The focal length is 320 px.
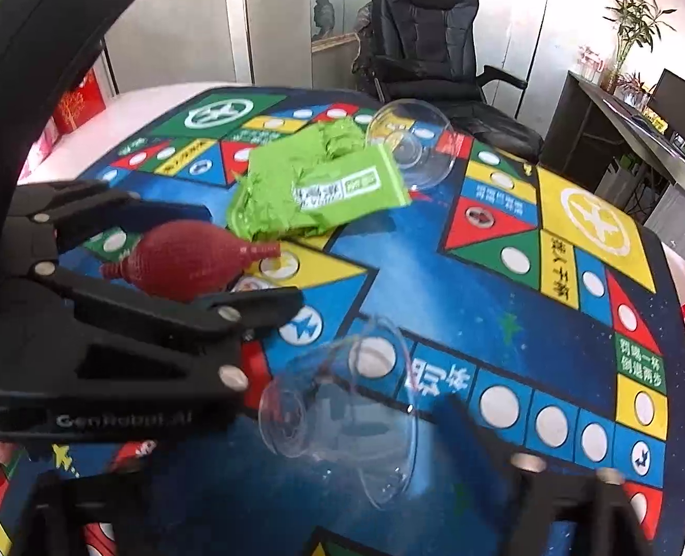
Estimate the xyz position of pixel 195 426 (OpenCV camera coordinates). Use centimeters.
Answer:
(-3.9, 3.8, 7.2)

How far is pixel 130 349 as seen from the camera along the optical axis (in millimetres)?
63

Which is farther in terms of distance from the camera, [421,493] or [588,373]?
[588,373]

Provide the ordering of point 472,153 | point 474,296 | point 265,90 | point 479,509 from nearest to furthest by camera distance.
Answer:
point 479,509 < point 474,296 < point 472,153 < point 265,90

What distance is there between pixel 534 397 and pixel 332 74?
169.1 centimetres

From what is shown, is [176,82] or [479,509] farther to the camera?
[176,82]

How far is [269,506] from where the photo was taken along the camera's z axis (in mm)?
92

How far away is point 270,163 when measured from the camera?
0.22 m

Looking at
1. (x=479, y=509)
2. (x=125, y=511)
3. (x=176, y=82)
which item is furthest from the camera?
(x=176, y=82)

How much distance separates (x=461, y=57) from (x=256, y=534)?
1692mm

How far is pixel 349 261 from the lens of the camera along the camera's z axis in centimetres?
16.7

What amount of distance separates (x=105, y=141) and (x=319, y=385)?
41.7 cm

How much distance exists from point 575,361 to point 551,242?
0.296 feet

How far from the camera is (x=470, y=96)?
1262 millimetres

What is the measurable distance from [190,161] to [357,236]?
0.17 metres

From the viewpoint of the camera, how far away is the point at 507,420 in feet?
0.37

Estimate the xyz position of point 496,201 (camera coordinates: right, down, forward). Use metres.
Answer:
(0.110, -0.057, 0.208)

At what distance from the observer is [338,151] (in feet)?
0.69

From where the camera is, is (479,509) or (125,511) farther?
(479,509)

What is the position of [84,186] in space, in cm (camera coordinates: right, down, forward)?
(-12.9, -5.1, 11.9)

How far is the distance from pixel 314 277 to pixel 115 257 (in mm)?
133

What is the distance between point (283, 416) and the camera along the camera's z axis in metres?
0.12

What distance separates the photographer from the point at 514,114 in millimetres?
1775
